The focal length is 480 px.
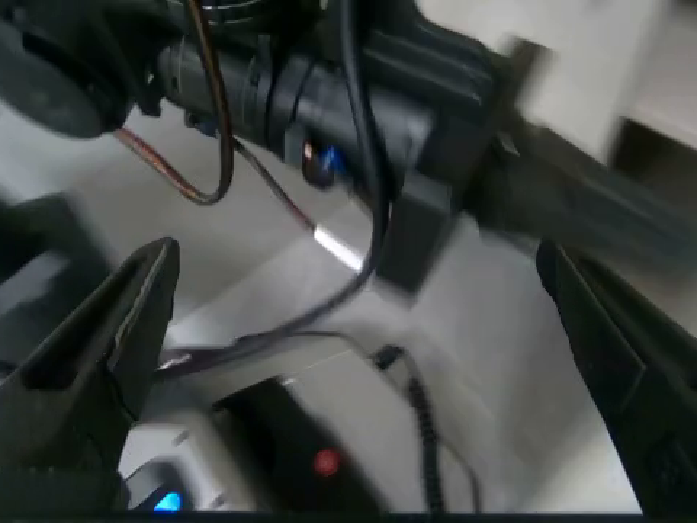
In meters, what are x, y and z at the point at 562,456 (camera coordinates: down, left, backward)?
(0.302, -0.329, -0.747)

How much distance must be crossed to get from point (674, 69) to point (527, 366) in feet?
1.644

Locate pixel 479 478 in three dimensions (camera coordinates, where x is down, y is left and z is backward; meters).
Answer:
(0.338, -0.203, -0.748)

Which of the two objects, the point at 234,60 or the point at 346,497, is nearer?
the point at 234,60

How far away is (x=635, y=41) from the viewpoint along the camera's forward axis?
1.574ft

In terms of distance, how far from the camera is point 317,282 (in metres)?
0.987

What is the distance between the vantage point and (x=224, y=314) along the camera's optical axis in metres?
0.982

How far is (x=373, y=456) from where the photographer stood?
1.784ft

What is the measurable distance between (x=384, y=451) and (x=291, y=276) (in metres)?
0.519

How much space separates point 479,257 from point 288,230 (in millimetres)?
397

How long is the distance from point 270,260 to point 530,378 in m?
0.562

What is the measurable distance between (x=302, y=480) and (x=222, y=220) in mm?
521

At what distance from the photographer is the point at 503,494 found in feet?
2.404

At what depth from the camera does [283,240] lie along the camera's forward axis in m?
1.025

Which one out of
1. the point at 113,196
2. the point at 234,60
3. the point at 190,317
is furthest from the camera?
the point at 190,317

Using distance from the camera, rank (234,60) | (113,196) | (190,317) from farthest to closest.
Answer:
(190,317), (113,196), (234,60)

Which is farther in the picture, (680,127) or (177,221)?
(177,221)

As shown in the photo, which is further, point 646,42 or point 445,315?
point 445,315

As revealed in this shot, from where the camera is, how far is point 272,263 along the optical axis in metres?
1.030

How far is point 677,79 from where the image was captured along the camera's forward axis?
49.9cm

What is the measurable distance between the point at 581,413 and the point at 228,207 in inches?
27.47

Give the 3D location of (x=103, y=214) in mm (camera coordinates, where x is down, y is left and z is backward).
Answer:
(-76, 391, -738)

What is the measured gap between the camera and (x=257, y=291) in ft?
3.277
